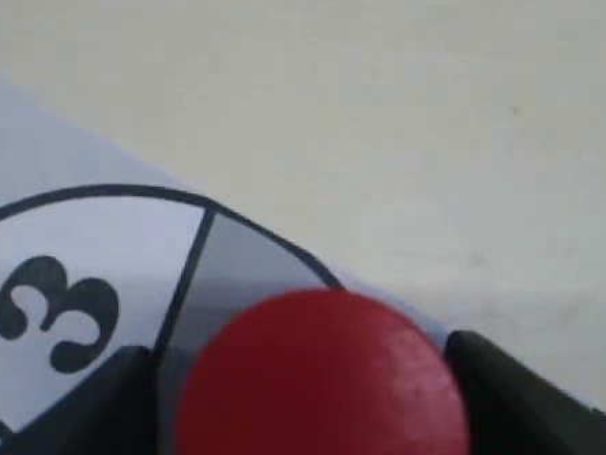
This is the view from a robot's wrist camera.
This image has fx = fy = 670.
Report the depth value at the spot at (278, 45).
Answer: 0.140 metres.
what is distance of the spot at (97, 304) to the camera
Answer: 0.128 metres.
Work out how far the spot at (395, 252) is from the camera's viewpoint.
Answer: 0.135 metres.
